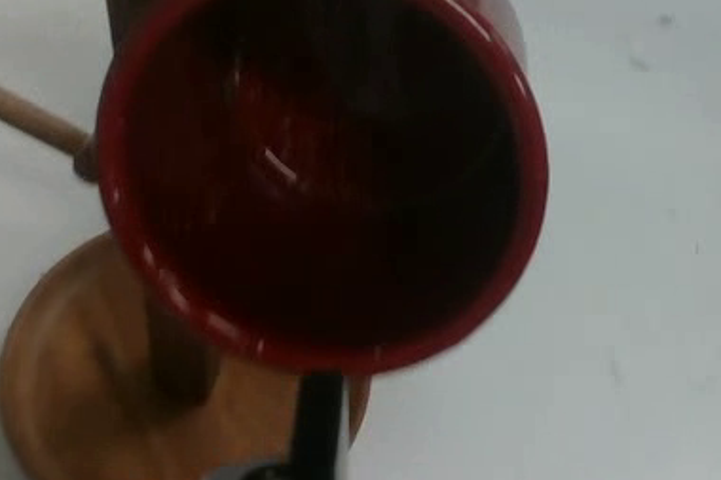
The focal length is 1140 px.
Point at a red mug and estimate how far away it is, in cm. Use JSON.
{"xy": [323, 173], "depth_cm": 31.7}
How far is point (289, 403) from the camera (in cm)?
46.8
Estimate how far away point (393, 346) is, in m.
0.269
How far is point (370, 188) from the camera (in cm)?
31.7
